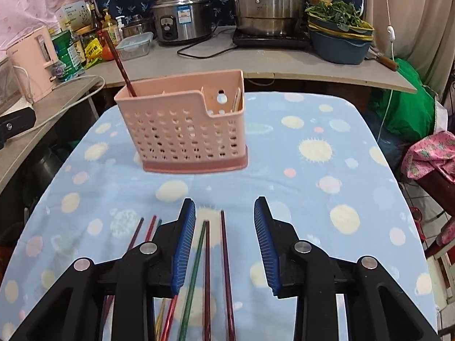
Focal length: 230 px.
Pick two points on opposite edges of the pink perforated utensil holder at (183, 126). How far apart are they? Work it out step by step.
Actual size: about 16.1 cm
Edge pixels: (177, 75), (186, 173)
Apparent size = sqrt((186 - 177)^2 + (173 - 75)^2) = 98 px
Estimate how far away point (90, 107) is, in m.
0.69
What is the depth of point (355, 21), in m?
0.53
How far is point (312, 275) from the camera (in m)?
0.06
